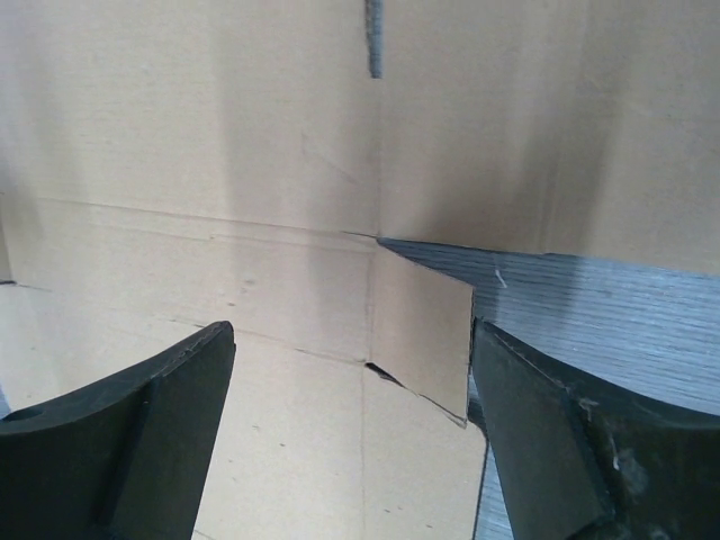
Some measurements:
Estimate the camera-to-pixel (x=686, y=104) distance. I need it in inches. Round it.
It's roughly 5in from the lens.
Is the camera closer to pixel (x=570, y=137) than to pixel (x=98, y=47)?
Yes.
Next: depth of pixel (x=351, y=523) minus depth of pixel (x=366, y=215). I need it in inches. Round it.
by 3in
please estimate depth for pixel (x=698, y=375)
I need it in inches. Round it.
I'd say 6in.
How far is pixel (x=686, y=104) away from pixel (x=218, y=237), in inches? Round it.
That's roughly 7in.
